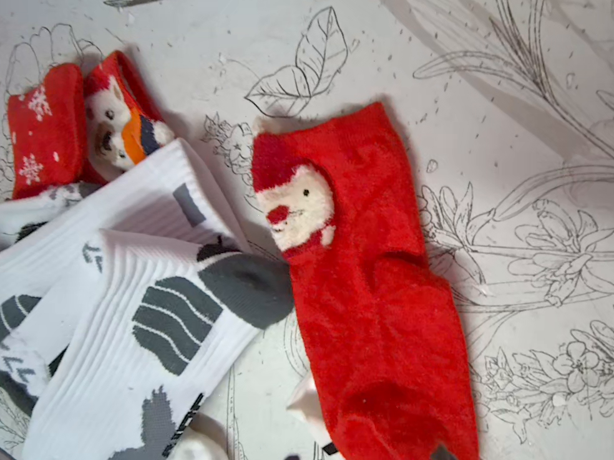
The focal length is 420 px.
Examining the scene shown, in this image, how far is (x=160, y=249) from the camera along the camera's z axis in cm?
22.9

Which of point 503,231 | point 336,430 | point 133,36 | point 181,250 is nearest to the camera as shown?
point 503,231

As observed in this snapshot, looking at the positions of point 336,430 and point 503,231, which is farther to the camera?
point 336,430

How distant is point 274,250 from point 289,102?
7.7 centimetres

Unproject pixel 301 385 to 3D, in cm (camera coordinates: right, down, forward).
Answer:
(-0.2, 8.0, 23.1)

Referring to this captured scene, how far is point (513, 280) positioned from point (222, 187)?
0.559ft

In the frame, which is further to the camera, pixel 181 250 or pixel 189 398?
pixel 189 398

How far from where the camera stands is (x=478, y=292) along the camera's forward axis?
19.8 cm

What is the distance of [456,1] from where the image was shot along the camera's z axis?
0.633ft

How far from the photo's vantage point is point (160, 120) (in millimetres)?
274

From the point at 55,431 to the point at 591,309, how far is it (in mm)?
314

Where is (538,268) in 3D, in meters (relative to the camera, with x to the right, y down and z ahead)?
(0.109, 0.017, 0.184)

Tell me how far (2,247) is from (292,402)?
0.680 feet

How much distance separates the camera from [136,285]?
0.241 meters

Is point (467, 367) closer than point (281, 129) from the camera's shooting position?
Yes

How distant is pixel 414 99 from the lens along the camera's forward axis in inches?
8.10

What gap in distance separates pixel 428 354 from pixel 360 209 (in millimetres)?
76

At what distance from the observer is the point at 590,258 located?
17.4 cm

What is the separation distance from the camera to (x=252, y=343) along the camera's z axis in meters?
0.259

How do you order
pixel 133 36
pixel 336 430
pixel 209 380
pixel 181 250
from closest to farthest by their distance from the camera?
pixel 336 430 → pixel 181 250 → pixel 209 380 → pixel 133 36

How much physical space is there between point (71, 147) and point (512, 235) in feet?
0.834

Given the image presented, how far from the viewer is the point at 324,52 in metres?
0.225

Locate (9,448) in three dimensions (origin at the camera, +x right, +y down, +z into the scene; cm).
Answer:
(-23.5, 16.5, 37.2)
